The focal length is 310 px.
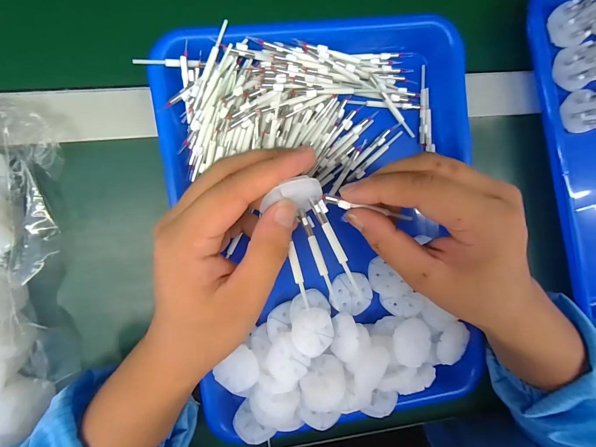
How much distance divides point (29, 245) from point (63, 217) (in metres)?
0.030

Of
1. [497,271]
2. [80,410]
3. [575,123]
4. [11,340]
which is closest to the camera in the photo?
[497,271]

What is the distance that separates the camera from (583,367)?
214mm

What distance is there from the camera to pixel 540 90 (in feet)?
0.902

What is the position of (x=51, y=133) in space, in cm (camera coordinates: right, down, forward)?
(-18.9, -6.9, 23.9)

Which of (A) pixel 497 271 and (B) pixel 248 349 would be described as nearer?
(A) pixel 497 271

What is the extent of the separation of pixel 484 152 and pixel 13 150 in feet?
1.304

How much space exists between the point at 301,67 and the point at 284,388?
0.838 ft

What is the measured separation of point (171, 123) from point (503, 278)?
0.802 ft

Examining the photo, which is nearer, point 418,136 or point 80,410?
point 80,410

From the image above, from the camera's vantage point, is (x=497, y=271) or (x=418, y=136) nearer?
(x=497, y=271)

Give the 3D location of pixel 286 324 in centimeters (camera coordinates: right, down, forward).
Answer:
(-0.9, 8.5, 26.4)

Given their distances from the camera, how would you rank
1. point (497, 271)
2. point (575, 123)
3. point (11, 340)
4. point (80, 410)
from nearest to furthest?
point (497, 271)
point (80, 410)
point (11, 340)
point (575, 123)

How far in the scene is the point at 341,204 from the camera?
188 millimetres

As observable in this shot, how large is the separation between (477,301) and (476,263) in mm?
33

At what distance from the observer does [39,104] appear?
0.238 m

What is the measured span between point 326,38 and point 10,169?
10.23 inches

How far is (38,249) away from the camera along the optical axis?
24.6cm

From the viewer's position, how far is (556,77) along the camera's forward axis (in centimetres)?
27.9

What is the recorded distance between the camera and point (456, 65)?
250 millimetres

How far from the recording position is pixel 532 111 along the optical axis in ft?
0.933

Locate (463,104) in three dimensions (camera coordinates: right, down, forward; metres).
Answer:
(0.140, -0.100, 0.254)

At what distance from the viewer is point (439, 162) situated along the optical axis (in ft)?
0.572
